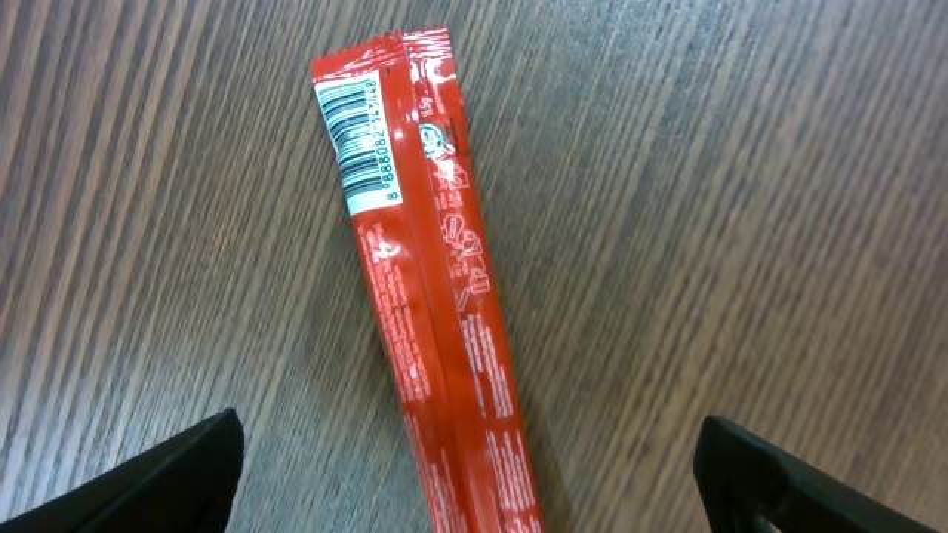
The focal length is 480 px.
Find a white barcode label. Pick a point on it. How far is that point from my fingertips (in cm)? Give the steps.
Where the fingertips would meet: at (468, 441), depth: about 9.5 cm
White barcode label: at (350, 96), depth: about 10.9 cm
Ahead = object depth - fingertip depth = 10.9 - 9.5 = 1.4 cm
Right of the fingertips: about -2.7 cm
Down from the fingertips: about -7.3 cm
Distance = sqrt(ahead^2 + right^2 + down^2) = sqrt(1.4^2 + (-2.7)^2 + (-7.3)^2) = 7.9 cm
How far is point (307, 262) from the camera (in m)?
0.120
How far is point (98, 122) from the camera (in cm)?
12.3
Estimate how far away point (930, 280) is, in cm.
10.9
